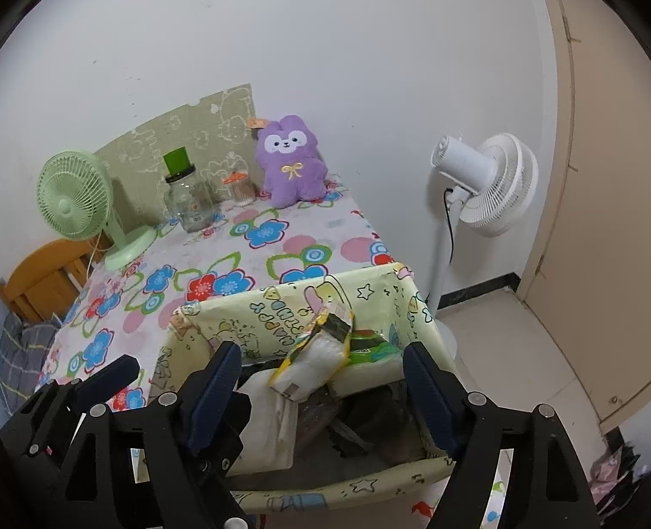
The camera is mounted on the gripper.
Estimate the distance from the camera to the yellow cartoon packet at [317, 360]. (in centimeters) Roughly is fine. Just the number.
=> 14
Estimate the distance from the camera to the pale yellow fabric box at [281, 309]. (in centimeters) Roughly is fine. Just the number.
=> 20
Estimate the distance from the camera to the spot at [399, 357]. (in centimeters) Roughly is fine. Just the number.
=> 16
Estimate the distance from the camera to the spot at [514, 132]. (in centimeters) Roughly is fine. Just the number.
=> 65
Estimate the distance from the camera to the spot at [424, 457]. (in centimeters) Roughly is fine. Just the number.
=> 15
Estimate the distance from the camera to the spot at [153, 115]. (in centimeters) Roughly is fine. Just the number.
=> 47
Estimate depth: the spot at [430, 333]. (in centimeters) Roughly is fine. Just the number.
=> 15
